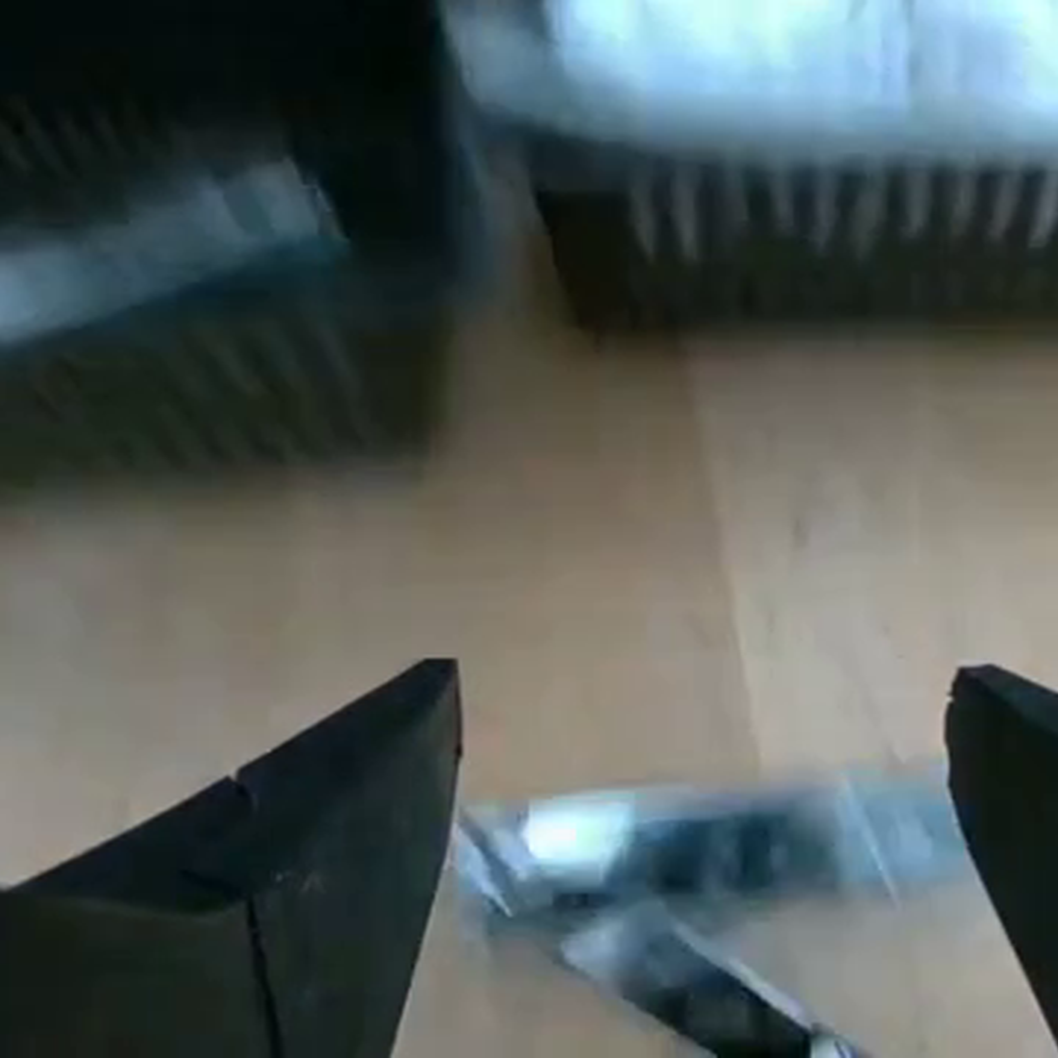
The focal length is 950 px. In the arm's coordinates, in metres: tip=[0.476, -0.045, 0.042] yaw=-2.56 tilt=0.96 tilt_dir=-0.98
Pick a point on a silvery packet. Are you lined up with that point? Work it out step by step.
Silvery packet: pixel (692, 850)
Going straight down, the gripper lands at: (677, 798)
Gap right in the image ~ 0.001 m
Gap up in the image ~ -0.008 m
Image right, in the arm's axes = (cos(yaw), sin(yaw)) = (cos(-2.56), sin(-2.56)) = (-0.836, -0.549)
Image up, in the arm's axes = (-sin(yaw), cos(yaw)) = (0.549, -0.836)
Move = gap right * image right + gap up * image up = 0.001 * (-0.836, -0.549) + (-0.008) * (0.549, -0.836) = (-0.005, 0.006) m
New position = tip + move = (0.476, -0.045) + (-0.005, 0.006) = (0.471, -0.039) m
Length of the move = sqrt((-0.005)**2 + 0.006**2) = 0.008 m
Lined up (within 0.02 m)? 0.008 < 0.02, so yes
